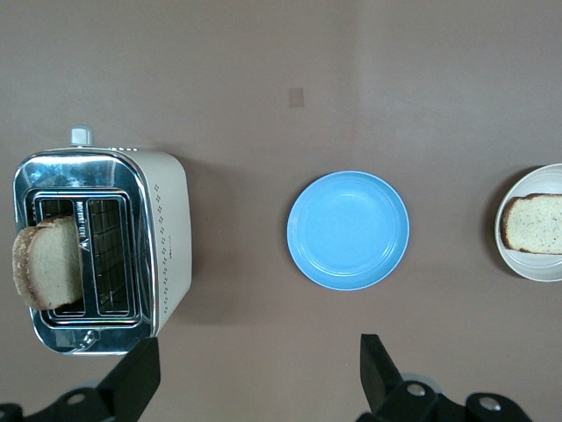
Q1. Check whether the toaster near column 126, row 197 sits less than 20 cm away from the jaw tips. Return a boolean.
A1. False

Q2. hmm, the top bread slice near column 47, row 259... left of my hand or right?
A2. Left.

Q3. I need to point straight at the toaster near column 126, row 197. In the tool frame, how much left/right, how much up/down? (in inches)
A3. 6.5 in to the left / 2.5 in up.

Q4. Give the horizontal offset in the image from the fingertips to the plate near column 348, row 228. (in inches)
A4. 4.6 in to the right.

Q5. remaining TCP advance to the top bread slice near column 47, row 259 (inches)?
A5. 7.9 in.

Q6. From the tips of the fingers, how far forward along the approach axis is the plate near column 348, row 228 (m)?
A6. 0.403 m.

